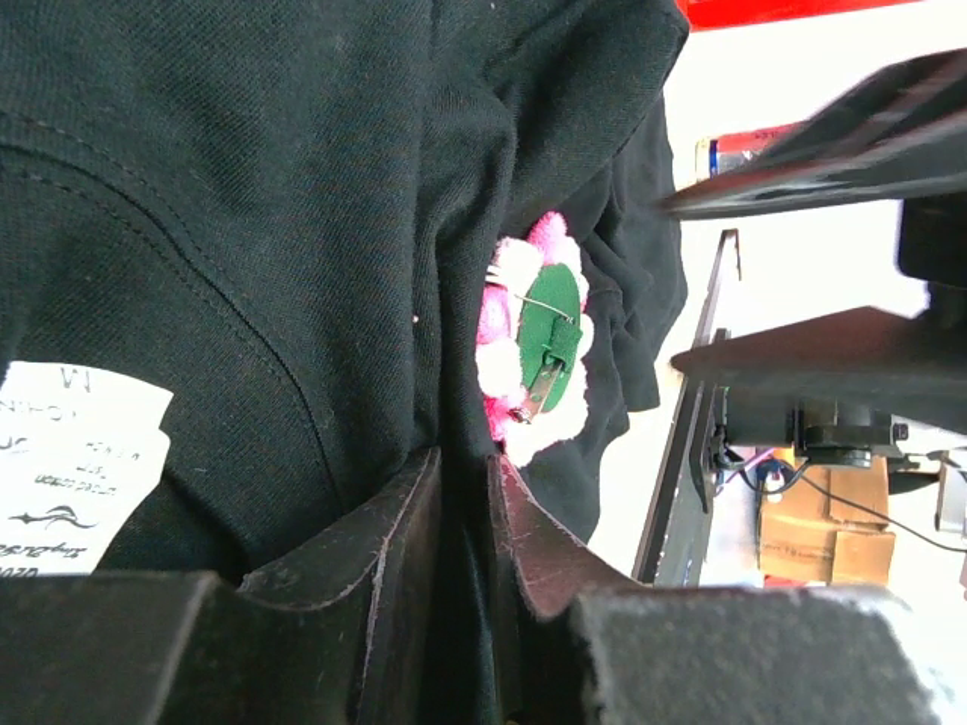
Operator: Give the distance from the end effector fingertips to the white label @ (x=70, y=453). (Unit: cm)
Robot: 8.7
